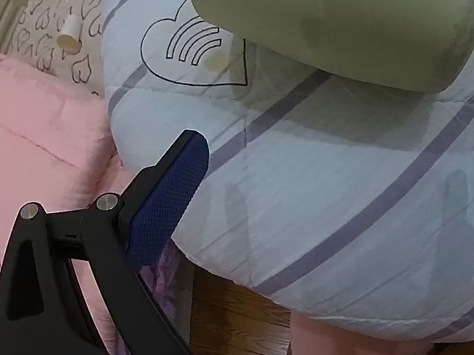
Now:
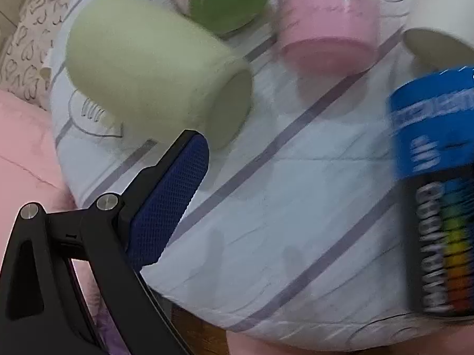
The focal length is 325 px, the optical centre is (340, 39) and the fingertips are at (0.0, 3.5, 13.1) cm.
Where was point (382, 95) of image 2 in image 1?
out of view
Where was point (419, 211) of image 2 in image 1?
out of view
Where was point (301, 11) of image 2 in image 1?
out of view
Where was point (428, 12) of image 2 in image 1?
out of view
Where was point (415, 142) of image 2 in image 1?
out of view
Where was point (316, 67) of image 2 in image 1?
out of view
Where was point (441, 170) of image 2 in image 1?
out of view
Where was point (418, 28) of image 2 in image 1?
out of view
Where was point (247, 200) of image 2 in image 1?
[471, 152]
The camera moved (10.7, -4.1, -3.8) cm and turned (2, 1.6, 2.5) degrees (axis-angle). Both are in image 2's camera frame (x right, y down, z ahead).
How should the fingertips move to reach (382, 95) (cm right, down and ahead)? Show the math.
Match in image 1: out of view, so can't triangulate
Depth ≈ 19.4 cm
Right of the camera = (x − centre x) × depth / focal length = (382 − 340) × 19.4 / 325 = 2.5 cm
Down from the camera = (y − centre y) × depth / focal length = (95 − 39) × 19.4 / 325 = 3.3 cm
Offset = (right, down, depth) − fingertips = (2.5, 3.3, 19.4) − (0.0, 3.5, 13.1) = (2.5, -0.2, 6.3) cm
Between the fingers? no
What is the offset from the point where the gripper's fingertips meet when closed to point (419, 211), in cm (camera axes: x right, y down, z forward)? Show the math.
Match in image 1: out of view, so can't triangulate
Depth ≈ 11.5 cm
Right of the camera ≈ 3.2 cm
Down from the camera ≈ 6.9 cm
Offset = (right, down, depth) − fingertips = (3.2, 6.9, 11.5) − (0.0, 3.5, 13.1) = (3.2, 3.4, -1.6) cm
Between the fingers? no
